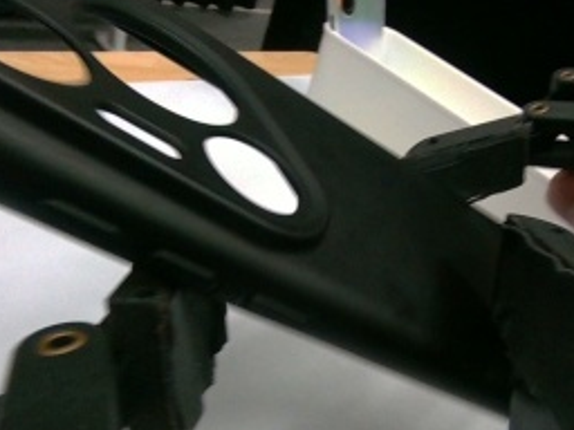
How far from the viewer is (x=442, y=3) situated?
1017 mm

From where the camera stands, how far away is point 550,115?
14.6 centimetres

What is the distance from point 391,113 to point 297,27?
1276 millimetres

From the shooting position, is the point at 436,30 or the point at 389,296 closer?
the point at 389,296

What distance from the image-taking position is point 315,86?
1.386 feet

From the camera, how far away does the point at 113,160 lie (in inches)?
3.39

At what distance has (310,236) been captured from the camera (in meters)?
0.100

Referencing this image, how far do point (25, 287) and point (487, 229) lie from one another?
21.4cm

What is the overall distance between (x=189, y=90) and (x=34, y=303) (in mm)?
268

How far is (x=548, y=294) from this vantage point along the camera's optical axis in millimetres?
82

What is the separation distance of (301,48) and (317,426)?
1.483 meters

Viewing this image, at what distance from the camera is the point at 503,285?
9.5 centimetres

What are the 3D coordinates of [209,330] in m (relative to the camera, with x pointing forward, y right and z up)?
(0.087, -0.014, -0.021)

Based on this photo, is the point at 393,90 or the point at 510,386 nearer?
the point at 510,386

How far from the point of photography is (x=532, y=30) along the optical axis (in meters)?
0.894

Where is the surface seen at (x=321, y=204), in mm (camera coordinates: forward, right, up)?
(108, 8, 2)

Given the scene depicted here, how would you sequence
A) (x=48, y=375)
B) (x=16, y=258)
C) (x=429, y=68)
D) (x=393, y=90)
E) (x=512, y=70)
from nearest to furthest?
(x=48, y=375) < (x=16, y=258) < (x=393, y=90) < (x=429, y=68) < (x=512, y=70)

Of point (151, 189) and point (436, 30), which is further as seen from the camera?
point (436, 30)

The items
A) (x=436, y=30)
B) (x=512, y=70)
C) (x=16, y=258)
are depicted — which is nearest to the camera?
(x=16, y=258)

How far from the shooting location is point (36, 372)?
2.40 inches

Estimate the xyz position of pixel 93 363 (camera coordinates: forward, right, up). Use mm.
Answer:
(62, -24, -19)

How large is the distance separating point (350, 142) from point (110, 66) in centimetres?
41.0

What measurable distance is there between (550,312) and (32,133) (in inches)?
3.60
